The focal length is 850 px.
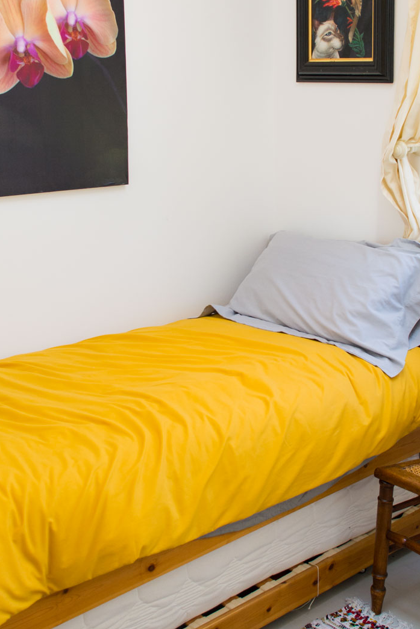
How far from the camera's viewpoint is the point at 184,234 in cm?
316

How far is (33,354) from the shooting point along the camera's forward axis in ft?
8.87

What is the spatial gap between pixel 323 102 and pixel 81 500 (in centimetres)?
189

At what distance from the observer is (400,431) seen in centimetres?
264

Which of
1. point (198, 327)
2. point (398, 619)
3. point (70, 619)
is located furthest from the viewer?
point (198, 327)

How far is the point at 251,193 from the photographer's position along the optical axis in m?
3.39

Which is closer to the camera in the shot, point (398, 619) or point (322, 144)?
point (398, 619)

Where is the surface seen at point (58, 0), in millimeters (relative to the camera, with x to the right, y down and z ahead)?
(-465, -966, 2605)

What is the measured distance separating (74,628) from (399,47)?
2.11 m

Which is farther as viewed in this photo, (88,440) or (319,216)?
(319,216)

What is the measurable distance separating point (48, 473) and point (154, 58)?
5.26 feet

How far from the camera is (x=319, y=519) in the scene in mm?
2518

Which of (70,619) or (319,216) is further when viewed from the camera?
(319,216)

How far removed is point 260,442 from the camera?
225cm

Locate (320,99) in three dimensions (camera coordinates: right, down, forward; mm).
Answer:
(421, -826, 3198)

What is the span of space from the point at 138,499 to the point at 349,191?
162cm

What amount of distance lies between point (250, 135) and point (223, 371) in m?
1.23

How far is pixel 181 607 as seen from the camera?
2.20m

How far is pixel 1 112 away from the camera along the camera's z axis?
8.31ft

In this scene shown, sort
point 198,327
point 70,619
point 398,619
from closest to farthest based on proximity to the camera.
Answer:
point 70,619
point 398,619
point 198,327

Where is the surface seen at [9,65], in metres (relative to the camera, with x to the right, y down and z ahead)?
(-0.59, -0.74, 2.52)

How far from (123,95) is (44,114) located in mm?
319

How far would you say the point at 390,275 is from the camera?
9.06 feet
